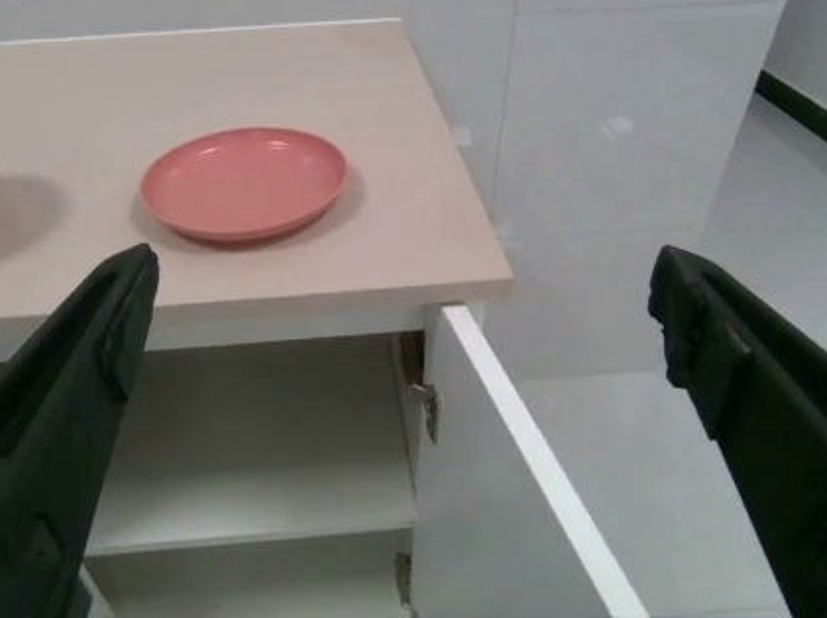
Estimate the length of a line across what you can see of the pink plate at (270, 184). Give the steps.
Physical size ≈ 16.8 cm
Edge pixels: (142, 184), (346, 184)
Size in the image = 346 − 142 = 204 px
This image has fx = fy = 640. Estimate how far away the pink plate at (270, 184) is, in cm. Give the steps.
Distance = focal length × physical size ÷ size in the image = 640 × 16.8 ÷ 204 = 52.7 cm
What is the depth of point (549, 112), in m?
1.017
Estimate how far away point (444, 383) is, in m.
0.472
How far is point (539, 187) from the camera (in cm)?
111.7
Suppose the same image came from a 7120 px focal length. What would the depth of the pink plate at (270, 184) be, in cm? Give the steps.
Distance = focal length × physical size ÷ size in the image = 7120 × 16.8 ÷ 204 = 586.4 cm
